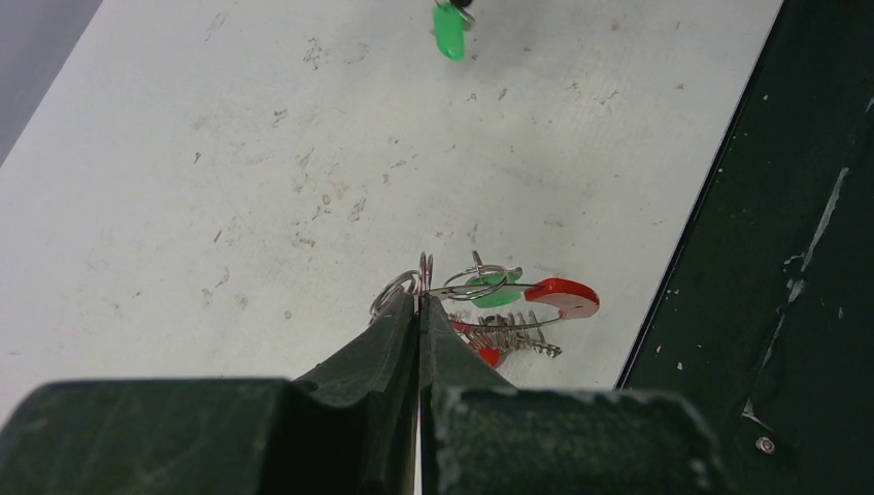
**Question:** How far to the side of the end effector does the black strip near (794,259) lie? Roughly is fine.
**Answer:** The off-center distance of the black strip near (794,259) from the gripper centerline is 22 cm to the right.

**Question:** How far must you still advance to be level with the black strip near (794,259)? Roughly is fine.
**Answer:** The fingertips would draw level with the black strip near (794,259) after a forward move of 8 cm.

